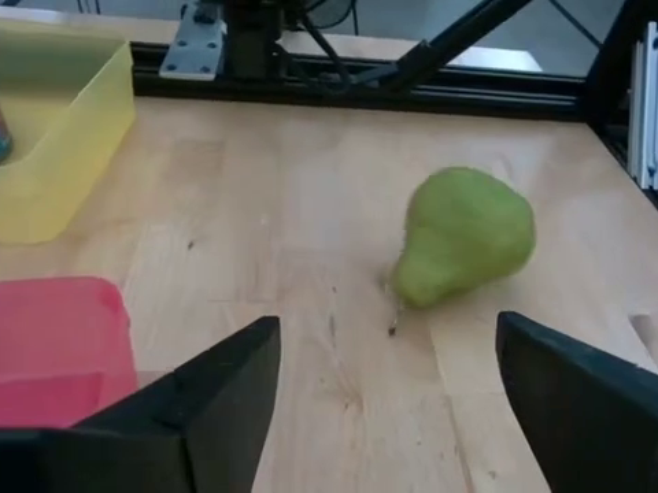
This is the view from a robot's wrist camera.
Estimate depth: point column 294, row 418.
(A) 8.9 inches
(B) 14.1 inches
(A)
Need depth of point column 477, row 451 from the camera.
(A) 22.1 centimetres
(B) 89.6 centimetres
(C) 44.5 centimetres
(A)
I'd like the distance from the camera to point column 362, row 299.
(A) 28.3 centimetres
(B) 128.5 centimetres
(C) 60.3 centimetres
(A)
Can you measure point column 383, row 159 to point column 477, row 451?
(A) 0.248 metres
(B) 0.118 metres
(A)
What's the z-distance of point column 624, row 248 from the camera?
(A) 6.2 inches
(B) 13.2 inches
(B)
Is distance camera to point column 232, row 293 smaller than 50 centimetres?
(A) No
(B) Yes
(B)
